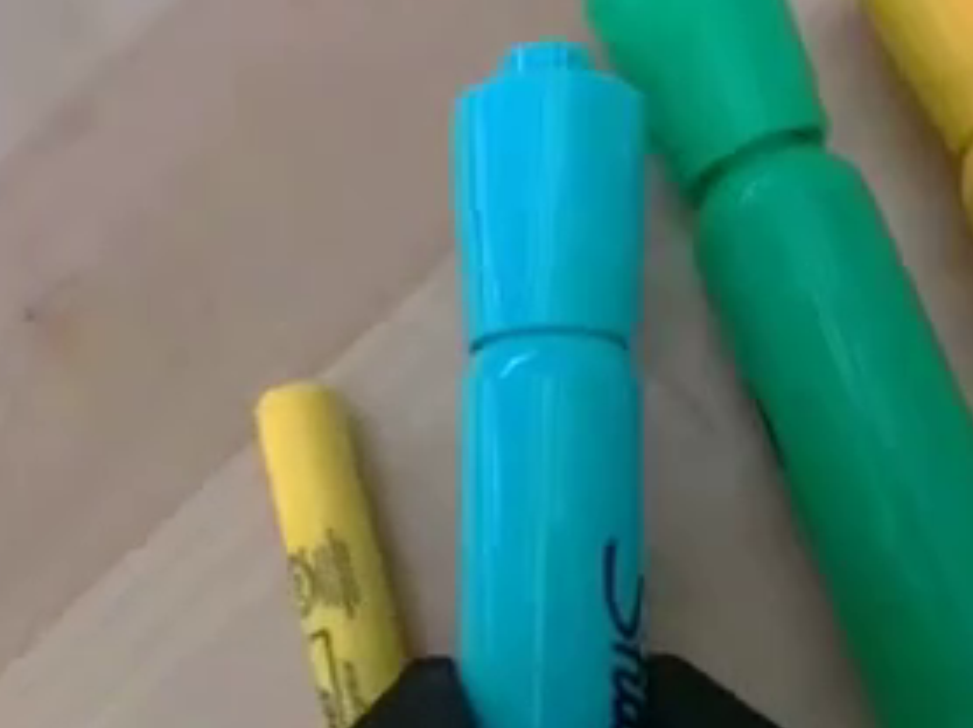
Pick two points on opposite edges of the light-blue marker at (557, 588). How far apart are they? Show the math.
True size ≈ 1.5 cm
Opposite edges: (456, 588), (642, 588)
Size in the image = 642 − 456 = 186 px
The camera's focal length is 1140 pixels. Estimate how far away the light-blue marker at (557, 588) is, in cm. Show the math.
Distance = focal length × true size / size in the image = 1140 × 1.5 / 186 = 9.2 cm
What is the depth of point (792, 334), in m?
0.101
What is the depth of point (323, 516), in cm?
11.8
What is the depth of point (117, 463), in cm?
13.1
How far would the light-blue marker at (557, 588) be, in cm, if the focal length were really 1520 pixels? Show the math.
Distance = focal length × true size / size in the image = 1520 × 1.5 / 186 = 12.3 cm
